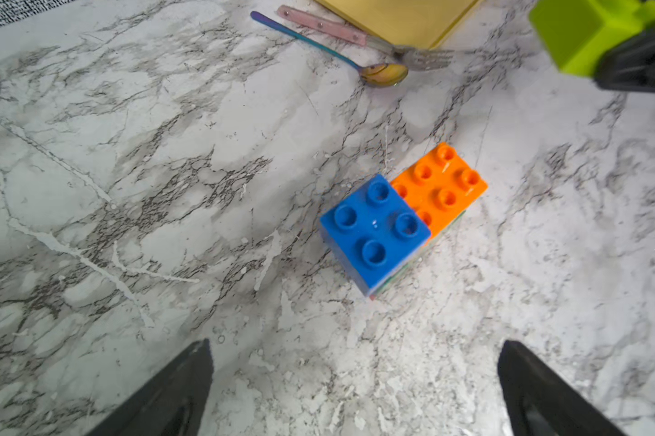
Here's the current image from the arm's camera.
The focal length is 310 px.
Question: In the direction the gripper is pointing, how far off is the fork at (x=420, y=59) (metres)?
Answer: Close to 0.296 m.

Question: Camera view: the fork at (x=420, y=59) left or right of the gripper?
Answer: Confirmed: right.

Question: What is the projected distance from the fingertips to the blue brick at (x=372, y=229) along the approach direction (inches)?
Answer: The blue brick at (x=372, y=229) is 1.1 in ahead.

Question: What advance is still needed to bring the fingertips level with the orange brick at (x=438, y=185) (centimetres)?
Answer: 6.1 cm from the fingertips.

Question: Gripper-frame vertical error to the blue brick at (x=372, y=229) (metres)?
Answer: Move the gripper 0.026 m up.

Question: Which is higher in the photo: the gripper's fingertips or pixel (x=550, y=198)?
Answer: Pixel (x=550, y=198) is higher in the photo.

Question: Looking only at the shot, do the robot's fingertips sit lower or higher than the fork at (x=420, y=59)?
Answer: In the shot, the robot's fingertips appear lower than the fork at (x=420, y=59).

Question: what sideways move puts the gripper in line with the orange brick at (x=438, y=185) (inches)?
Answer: Approximately 1.6 in right.

